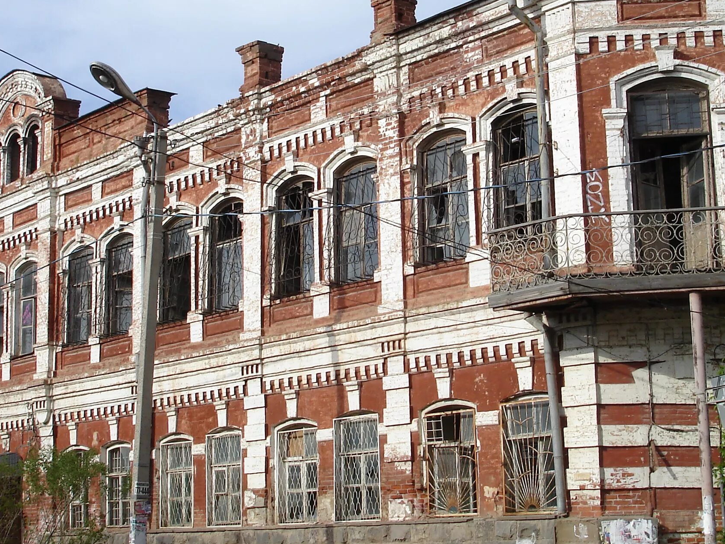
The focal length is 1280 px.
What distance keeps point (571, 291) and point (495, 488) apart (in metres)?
3.42

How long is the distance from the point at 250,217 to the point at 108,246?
4581 millimetres

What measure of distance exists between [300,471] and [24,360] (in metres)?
9.39

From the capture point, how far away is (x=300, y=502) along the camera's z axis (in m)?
21.2

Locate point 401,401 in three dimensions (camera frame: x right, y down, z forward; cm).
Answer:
(60, 195, 1942)

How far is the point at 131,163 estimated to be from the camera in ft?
83.3

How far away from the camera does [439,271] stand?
63.1 ft

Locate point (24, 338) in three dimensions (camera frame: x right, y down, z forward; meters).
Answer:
(-7.48, 1.46, 28.41)

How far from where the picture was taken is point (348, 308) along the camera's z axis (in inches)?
815

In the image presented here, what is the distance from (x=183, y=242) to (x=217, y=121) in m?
2.51

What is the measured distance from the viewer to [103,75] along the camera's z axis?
17.4 m

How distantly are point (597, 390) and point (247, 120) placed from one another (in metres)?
9.39

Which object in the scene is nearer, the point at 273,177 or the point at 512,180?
the point at 512,180

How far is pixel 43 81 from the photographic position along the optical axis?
28533 mm

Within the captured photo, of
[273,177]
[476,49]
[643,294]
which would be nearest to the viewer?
[643,294]

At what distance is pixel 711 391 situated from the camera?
623 inches

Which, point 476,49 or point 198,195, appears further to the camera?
point 198,195

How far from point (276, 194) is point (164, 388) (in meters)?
4.51

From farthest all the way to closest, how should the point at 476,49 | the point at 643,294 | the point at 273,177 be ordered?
the point at 273,177, the point at 476,49, the point at 643,294

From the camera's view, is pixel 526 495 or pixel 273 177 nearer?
pixel 526 495

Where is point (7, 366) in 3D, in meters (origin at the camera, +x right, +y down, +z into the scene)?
(-7.93, 2.11, 28.66)

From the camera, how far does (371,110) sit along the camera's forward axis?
68.0 feet

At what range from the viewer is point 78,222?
26.9 meters
